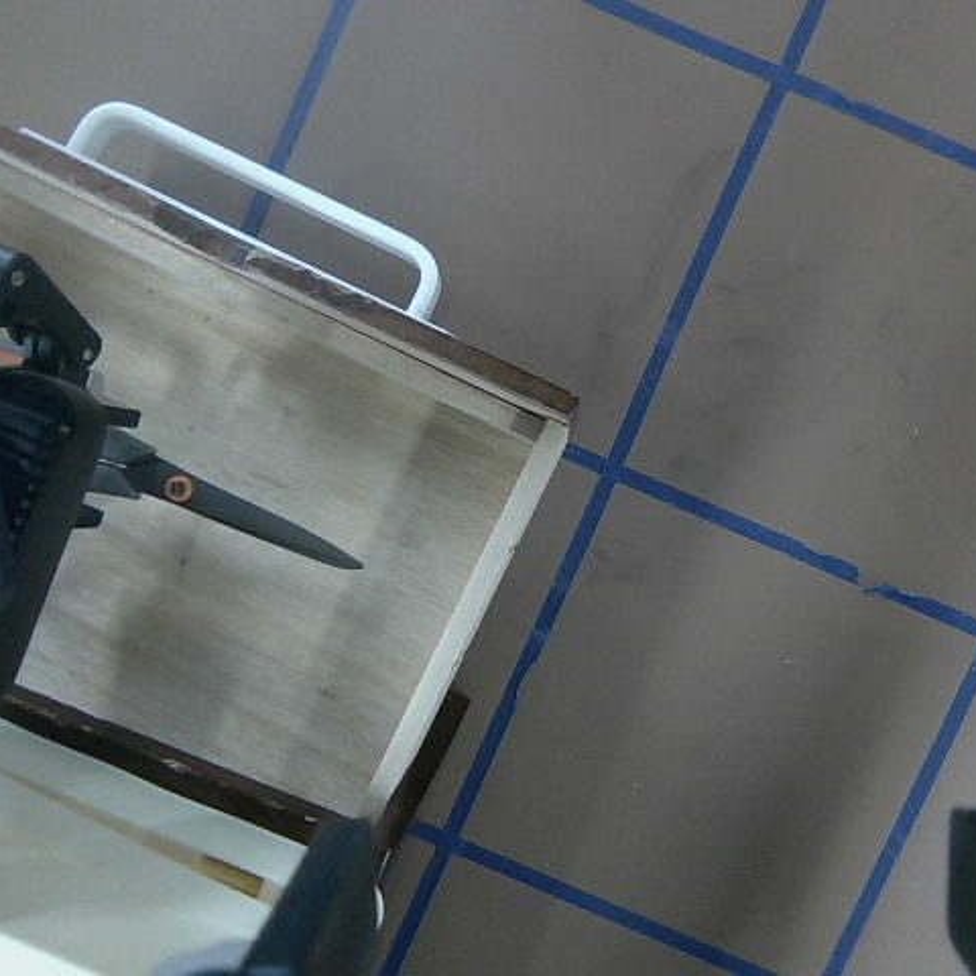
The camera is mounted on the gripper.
Given the gripper's current pointing direction, how far ahead of the fingertips is the white handle, in m? No need to be exact. Just the number. Answer: 0.26
For the tool to point directly at the white handle, does it move up or down in the camera picture? Answer: up
Left or right: which way must the jaws travel to line up with the white handle? Answer: left
